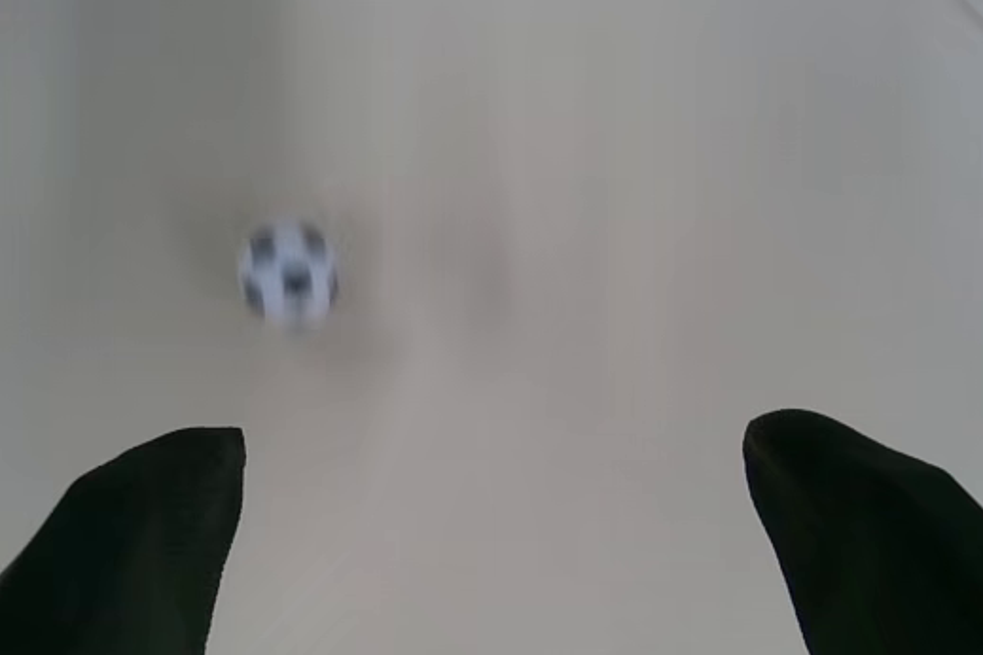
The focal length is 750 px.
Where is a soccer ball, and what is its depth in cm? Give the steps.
Position in the image: (285, 265)
Edge pixels: (239, 273), (336, 273)
Size in pixels = 336 − 239 = 97 px
Actual size ≈ 2.2 cm
Depth = focal length × actual size / size in pixels = 750 × 2.2 / 97 = 17.0 cm
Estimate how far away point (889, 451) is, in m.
0.08
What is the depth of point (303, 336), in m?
0.18
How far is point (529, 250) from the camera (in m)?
0.20
